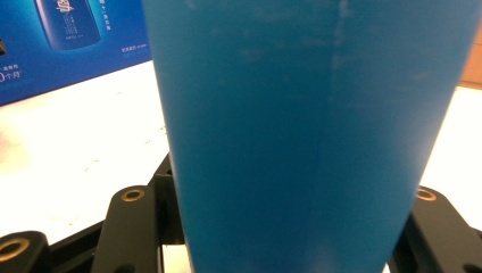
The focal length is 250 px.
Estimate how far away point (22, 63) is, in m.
0.29
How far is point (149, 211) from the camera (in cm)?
7.0
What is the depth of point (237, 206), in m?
0.05
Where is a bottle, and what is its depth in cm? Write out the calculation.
Location: (71, 31)
Edges: (44, 28), (91, 13)
Size in the image = √((91 − 44)² + (28 − 13)²) = 49 px
Physical size ≈ 6.1 cm
Depth = focal length × physical size / size in the image = 250 × 6.1 / 49 = 31.1 cm
